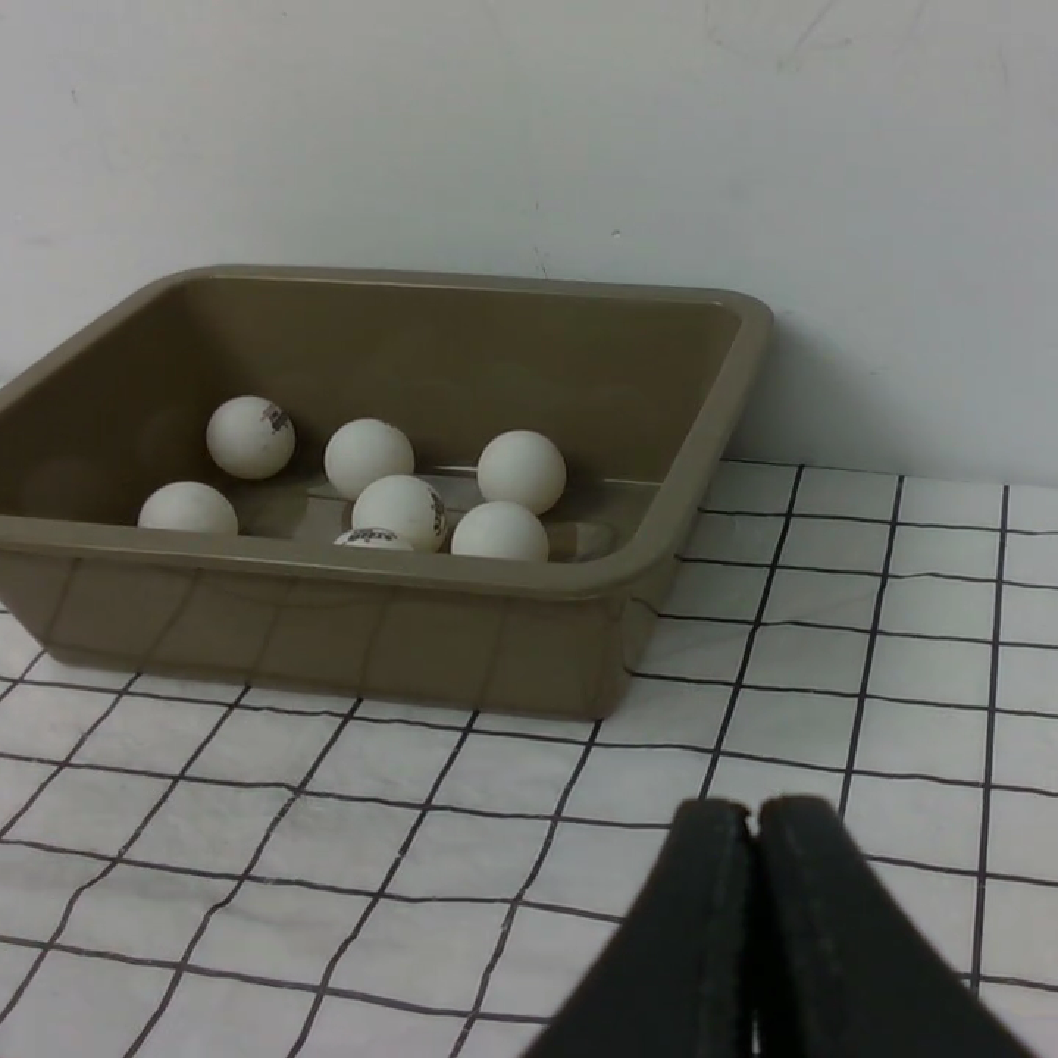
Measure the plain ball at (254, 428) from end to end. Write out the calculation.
True span ≈ 3.8 cm
Edges: (232, 473), (268, 401)
Span in pixels = √((268 − 232)² + (473 − 401)²) = 80 px
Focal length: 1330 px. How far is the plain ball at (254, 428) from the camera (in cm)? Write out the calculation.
Depth = focal length × true span ÷ span in pixels = 1330 × 3.8 ÷ 80 = 63.2 cm
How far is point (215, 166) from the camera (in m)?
0.630
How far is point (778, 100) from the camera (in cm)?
54.3
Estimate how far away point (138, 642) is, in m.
0.516
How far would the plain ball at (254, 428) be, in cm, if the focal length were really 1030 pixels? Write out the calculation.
Depth = focal length × true span ÷ span in pixels = 1030 × 3.8 ÷ 80 = 48.9 cm
